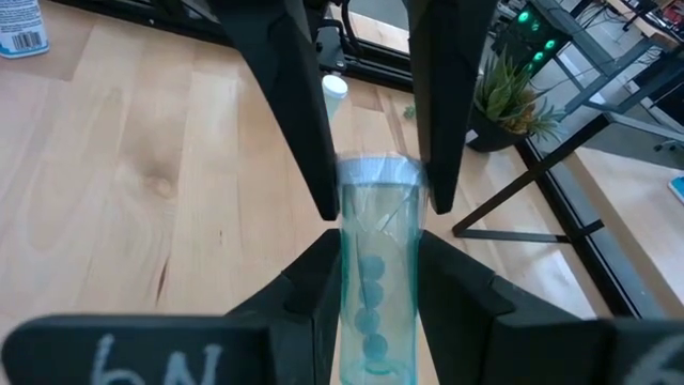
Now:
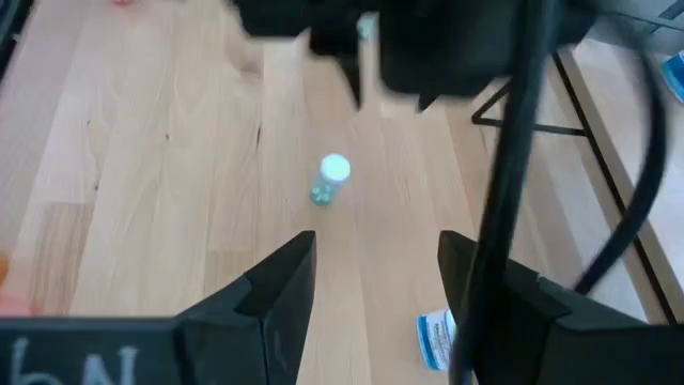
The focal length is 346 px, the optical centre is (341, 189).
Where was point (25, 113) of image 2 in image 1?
out of view
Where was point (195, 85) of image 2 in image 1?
[62, 199]
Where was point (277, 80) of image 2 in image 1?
[198, 189]
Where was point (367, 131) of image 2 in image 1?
hidden
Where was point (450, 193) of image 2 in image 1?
hidden
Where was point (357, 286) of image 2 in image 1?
out of view
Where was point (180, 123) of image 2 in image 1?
[18, 268]
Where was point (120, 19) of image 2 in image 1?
out of view
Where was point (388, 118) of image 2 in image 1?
hidden
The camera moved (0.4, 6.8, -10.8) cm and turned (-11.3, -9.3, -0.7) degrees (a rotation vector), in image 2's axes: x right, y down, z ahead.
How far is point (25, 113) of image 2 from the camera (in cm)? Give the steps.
In image 1: out of view, so can't triangulate
Estimated depth ~ 31.2 cm
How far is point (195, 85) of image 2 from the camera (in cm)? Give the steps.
In image 1: (62, 199)
Lens distortion: small
Corrected for the turn = (62, 199) rotated by (11.3, 9.3, 0.7) degrees = (142, 130)
Disparity in x = 142 - 195 = -53 px
Pixels from centre = 142 - 341 = -199 px
Depth = (focal length * move right - pixels from centre * move ahead) / disparity = (346 * 0.4 - (-199) * (-10.8)) / (-53) = (138.4 - 2149.2) / (-53) = -2010.8 / (-53) = 37.9 cm
